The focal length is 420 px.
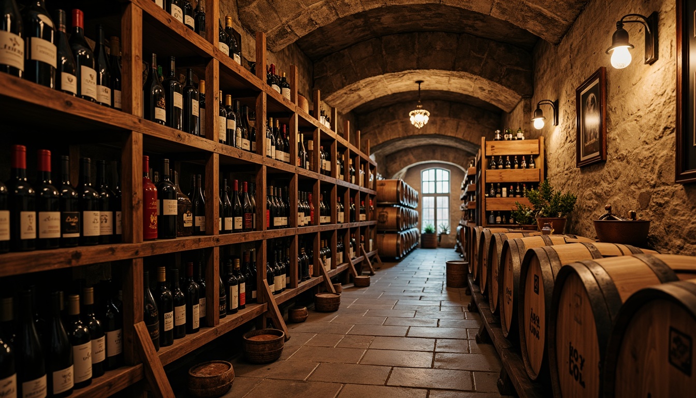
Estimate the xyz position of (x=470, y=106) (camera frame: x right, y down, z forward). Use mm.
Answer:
(2976, -2237, 10102)

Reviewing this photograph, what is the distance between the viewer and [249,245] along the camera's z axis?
4172 millimetres

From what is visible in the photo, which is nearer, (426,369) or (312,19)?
(426,369)

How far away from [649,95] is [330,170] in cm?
342

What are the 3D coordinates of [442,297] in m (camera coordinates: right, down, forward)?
(1.15, 1.19, 5.07)

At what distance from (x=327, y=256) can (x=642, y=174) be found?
3613mm

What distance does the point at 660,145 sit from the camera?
9.08ft

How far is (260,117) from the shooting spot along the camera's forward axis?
333 cm

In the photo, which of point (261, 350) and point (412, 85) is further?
point (412, 85)

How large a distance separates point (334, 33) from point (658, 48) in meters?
4.78

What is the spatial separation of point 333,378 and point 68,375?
1.41 metres

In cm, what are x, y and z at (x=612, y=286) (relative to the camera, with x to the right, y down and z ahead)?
(75, 25, 118)

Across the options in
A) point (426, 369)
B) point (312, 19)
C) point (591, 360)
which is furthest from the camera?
point (312, 19)

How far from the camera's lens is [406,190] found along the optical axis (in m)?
10.6

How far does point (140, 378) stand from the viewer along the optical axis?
191 cm

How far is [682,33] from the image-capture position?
8.05 ft

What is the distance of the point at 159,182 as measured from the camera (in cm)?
239

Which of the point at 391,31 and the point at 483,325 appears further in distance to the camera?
the point at 391,31

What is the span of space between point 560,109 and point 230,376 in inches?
194

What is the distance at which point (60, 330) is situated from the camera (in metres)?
1.67

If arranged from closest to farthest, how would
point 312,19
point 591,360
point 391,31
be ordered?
point 591,360, point 312,19, point 391,31

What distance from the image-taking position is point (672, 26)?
2621 millimetres

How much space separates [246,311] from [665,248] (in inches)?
113
